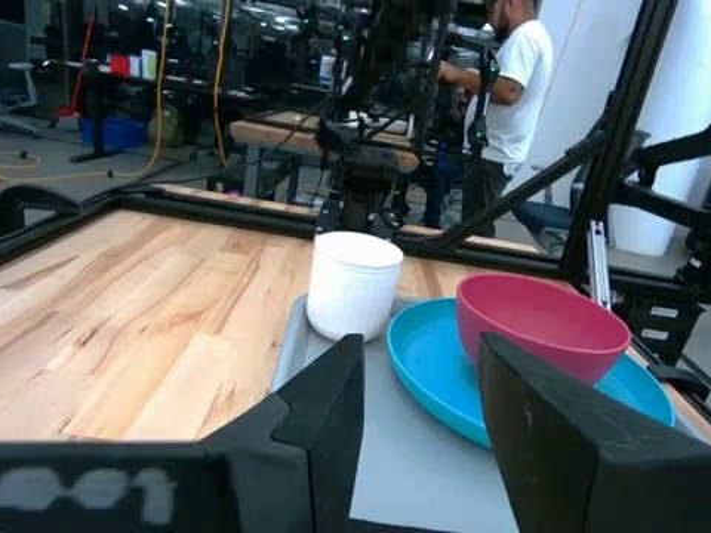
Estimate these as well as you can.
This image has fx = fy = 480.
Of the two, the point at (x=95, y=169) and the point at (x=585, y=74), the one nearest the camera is the point at (x=585, y=74).
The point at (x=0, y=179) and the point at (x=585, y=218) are 3.87 meters apart.
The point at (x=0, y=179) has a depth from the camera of 3.39 meters.
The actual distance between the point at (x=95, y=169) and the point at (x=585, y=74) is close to 3.71 meters.
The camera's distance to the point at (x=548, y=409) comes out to 0.07 meters.
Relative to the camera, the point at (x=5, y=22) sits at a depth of 3.86 meters.
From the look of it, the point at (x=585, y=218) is 0.74 meters from the camera.
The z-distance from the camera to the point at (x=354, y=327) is 0.45 meters.
